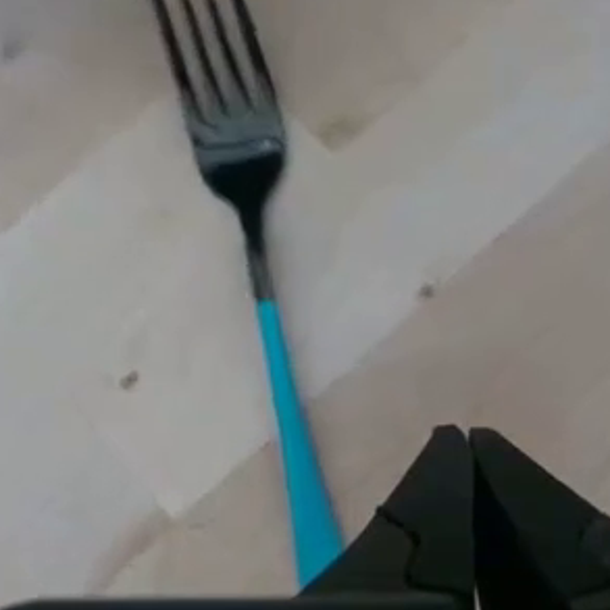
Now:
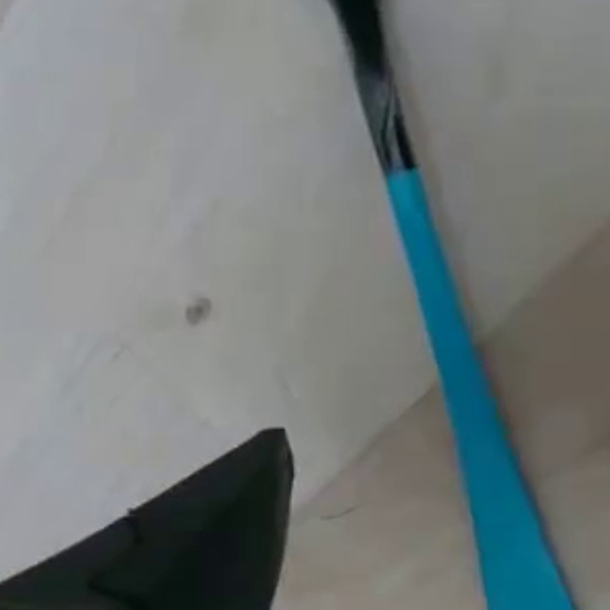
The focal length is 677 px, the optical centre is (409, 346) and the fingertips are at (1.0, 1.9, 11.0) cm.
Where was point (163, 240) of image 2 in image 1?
[114, 337]
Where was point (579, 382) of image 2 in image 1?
[363, 431]
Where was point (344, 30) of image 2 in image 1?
[242, 228]
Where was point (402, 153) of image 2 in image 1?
[268, 293]
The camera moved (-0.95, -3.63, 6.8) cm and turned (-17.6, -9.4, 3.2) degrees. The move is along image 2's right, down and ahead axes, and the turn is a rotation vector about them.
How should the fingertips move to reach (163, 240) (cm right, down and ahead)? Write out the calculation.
In image 1: (114, 337)
Lens distortion: small
With the camera's turn undone = (114, 337) rotated by (17.6, 9.4, -3.2) degrees = (223, 141)
Shift in y = 141 − 240 = -99 px
Pixels from centre = 141 − 346 = -205 px
Depth = (focal length × move down − pixels from centre × move ahead) ÷ shift = (677 × (-3.63) − (-205) × 6.8) ÷ (-99) = (-2457.51 − (-1394)) ÷ (-99) = -1063.51 ÷ (-99) = 10.7 cm
Right of the camera = (x − centre x) × depth ÷ focal length = (163 − 409) × 10.7 ÷ 677 = -3.9 cm
Down from the camera = (y − centre y) × depth ÷ focal length = (240 − 346) × 10.7 ÷ 677 = -1.7 cm
Offset = (right, down, depth) − fingertips = (-3.9, -1.7, 10.7) − (1.0, 1.9, 11.0) = (-4.9, -3.6, -0.3) cm
Between the fingers? no
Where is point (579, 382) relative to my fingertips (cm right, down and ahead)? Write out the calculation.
In image 1: (363, 431)
Lens distortion: small
With the camera's turn undone = (363, 431) rotated by (17.6, 9.4, -3.2) degrees = (474, 220)
Shift in y = 220 − 382 = -162 px
Pixels from centre = 220 − 346 = -126 px
Depth = (focal length × move down − pixels from centre × move ahead) ÷ shift = (677 × (-3.63) − (-126) × 6.8) ÷ (-162) = (-2457.51 − (-856.8)) ÷ (-162) = -1600.71 ÷ (-162) = 9.9 cm
Right of the camera = (x − centre x) × depth ÷ focal length = (579 − 409) × 9.9 ÷ 677 = 2.5 cm
Down from the camera = (y − centre y) × depth ÷ focal length = (382 − 346) × 9.9 ÷ 677 = 0.5 cm
Offset = (right, down, depth) − fingertips = (2.5, 0.5, 9.9) − (1.0, 1.9, 11.0) = (1.5, -1.4, -1.1) cm
Between the fingers? maybe
